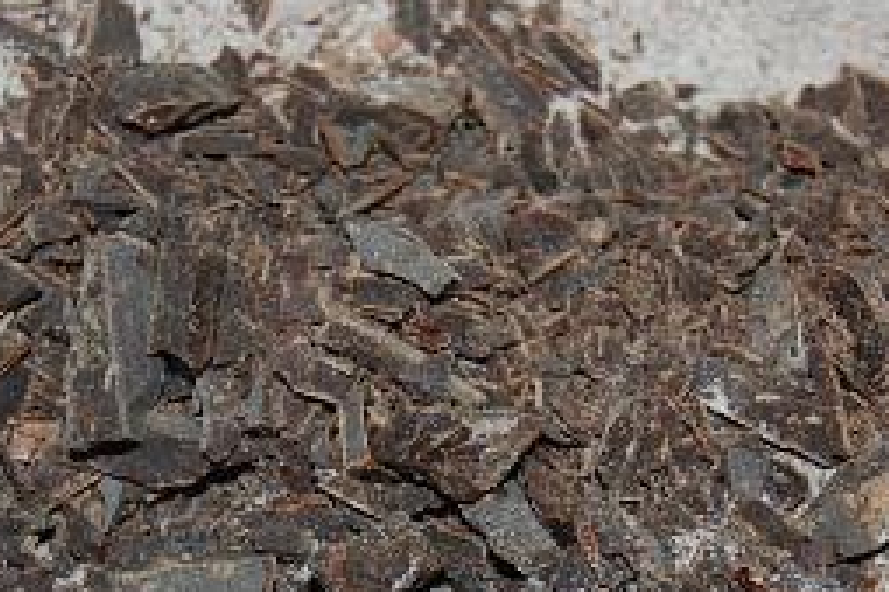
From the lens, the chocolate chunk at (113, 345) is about 7.9 in away.
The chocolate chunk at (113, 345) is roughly 0.2 in across.
